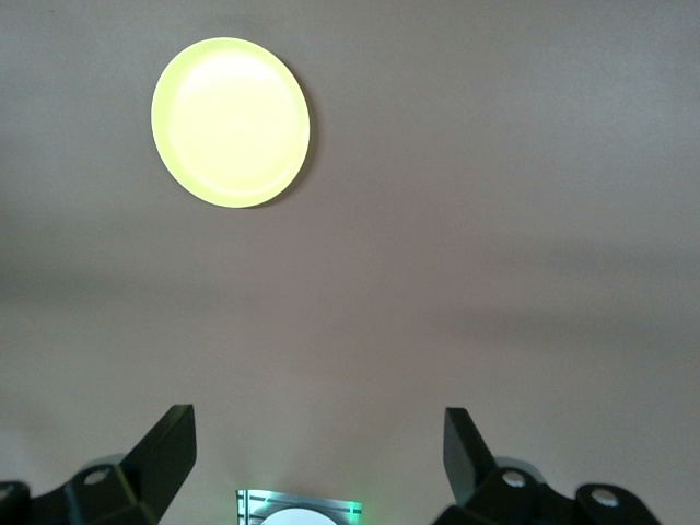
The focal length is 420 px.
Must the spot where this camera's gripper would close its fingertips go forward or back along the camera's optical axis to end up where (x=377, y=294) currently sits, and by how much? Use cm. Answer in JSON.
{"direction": "forward", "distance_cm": 37.7}

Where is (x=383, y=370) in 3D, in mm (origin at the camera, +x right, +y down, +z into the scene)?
(41, 143, 572)

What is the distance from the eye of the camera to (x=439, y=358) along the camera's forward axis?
1.838ft

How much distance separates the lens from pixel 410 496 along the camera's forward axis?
628 millimetres

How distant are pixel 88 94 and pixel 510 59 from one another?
0.487 meters

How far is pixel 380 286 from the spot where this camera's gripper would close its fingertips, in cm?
37.8

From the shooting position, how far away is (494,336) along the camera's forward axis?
0.544m

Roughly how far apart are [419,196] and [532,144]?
0.450 feet

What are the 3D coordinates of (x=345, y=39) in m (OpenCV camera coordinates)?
(-0.008, -0.245, 0.460)

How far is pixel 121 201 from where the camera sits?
53.4cm

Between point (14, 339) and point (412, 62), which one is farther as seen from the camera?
point (14, 339)

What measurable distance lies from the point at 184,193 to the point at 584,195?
1.570ft

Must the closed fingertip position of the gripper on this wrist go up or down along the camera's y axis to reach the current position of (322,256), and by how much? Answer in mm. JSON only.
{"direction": "up", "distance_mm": 69}

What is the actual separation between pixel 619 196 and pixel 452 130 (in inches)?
8.18

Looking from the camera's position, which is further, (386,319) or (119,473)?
(386,319)

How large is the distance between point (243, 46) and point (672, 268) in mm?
558

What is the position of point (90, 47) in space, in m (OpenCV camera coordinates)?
(-0.303, -0.250, 0.484)

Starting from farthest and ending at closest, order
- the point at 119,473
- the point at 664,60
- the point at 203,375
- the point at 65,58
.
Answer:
1. the point at 203,375
2. the point at 65,58
3. the point at 664,60
4. the point at 119,473

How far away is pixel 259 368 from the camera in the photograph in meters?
0.587

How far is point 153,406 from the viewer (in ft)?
2.034

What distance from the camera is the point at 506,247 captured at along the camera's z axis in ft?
1.674

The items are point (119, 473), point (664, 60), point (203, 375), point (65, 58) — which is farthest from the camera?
point (203, 375)

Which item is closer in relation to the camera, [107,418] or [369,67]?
[369,67]

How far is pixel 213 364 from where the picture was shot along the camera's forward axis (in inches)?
23.28

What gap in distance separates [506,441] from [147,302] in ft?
1.746

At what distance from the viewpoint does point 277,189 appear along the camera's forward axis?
501 millimetres

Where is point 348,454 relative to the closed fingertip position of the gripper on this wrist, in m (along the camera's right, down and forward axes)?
(0.004, 0.218, 0.452)
